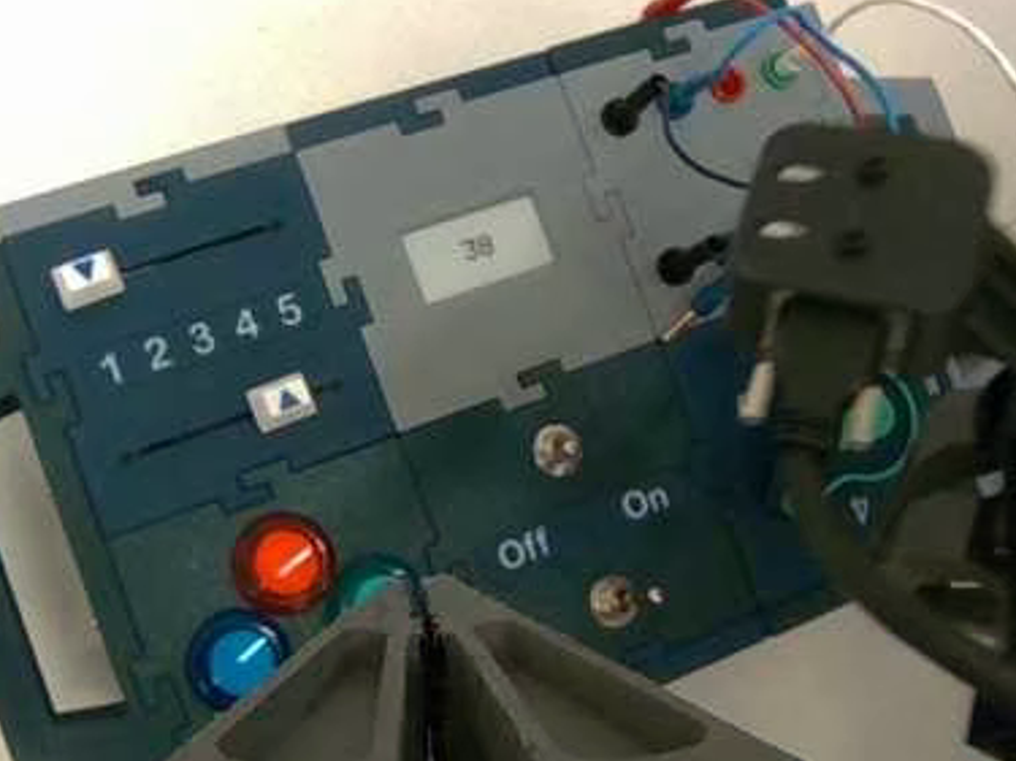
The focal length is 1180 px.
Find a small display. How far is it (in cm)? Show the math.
Position in the image: (475, 253)
Endpoints: (413, 271), (542, 228)
Apparent span = √((542 − 413)² + (271 − 228)²) = 136 px
Real span ≈ 4.8 cm
Depth = focal length × real span / apparent span = 1180 × 4.8 / 136 = 41.6 cm
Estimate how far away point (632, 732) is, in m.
0.093
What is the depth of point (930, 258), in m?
0.225
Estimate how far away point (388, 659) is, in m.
0.109
